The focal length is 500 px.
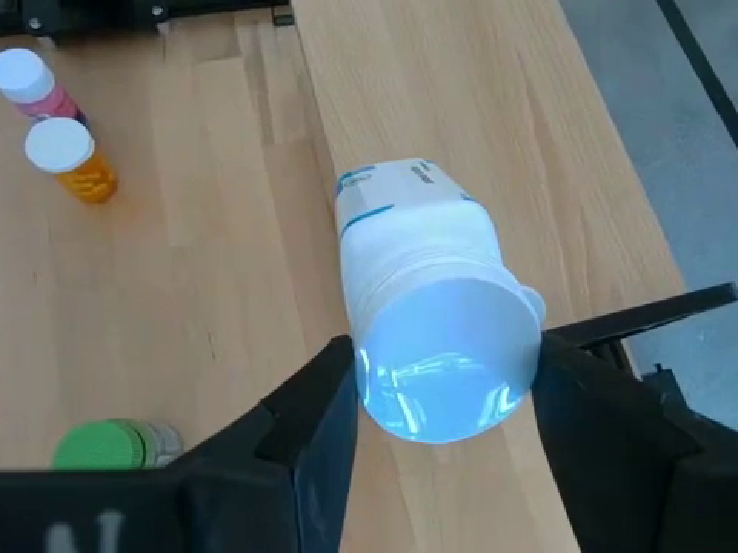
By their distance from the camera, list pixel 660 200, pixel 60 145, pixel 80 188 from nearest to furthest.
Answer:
1. pixel 60 145
2. pixel 80 188
3. pixel 660 200

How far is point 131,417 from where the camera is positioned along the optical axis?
1.282 feet

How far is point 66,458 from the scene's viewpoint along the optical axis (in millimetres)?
293

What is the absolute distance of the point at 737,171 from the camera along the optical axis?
4.461ft

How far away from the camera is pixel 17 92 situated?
38.7 cm

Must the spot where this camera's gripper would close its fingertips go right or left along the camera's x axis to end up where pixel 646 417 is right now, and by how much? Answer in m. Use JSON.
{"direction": "right", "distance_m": 0.021}

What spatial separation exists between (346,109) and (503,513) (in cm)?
32.5

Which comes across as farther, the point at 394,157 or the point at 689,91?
the point at 689,91

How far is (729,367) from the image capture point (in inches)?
47.05

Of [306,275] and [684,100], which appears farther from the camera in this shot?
[684,100]

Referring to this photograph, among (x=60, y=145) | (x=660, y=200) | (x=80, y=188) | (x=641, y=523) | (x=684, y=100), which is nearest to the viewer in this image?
(x=641, y=523)

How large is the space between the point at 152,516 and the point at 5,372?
1.478ft

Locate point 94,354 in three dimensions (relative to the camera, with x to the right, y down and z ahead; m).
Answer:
(-0.217, 0.062, 0.404)

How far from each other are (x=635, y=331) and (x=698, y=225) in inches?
51.75

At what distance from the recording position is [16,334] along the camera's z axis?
0.41 metres

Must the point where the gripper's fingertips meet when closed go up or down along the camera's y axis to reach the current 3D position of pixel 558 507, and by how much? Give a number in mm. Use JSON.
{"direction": "down", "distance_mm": 168}

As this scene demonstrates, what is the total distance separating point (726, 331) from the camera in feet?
4.01

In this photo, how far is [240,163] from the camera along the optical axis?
46.4 cm

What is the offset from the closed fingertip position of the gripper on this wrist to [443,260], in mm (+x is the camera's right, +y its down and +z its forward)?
(-3, -20, -21)

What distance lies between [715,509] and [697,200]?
1.57 meters

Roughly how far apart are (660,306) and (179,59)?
1.565ft

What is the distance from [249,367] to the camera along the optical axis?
40.8 cm

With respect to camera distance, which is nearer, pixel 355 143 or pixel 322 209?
pixel 355 143

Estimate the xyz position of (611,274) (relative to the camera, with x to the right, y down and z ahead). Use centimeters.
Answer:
(14.2, -0.1, 28.1)

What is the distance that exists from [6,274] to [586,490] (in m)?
0.48

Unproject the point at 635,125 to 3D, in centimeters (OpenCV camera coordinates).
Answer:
(77.1, -43.8, 137.5)

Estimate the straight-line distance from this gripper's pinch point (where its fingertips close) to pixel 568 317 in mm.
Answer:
189
